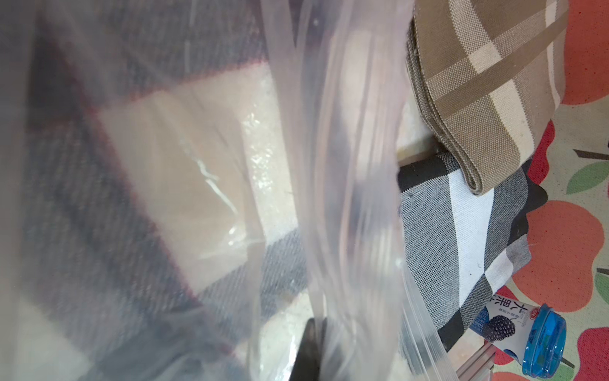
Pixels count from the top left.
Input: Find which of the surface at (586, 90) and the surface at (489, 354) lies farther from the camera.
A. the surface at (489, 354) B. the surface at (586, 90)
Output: A.
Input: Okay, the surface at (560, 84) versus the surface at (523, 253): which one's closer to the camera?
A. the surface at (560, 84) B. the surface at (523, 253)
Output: A.
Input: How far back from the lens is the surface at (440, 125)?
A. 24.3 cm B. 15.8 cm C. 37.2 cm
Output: A.
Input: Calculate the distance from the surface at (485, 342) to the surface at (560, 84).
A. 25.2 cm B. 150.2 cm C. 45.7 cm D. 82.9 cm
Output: C.
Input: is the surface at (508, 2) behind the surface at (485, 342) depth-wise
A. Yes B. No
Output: B.
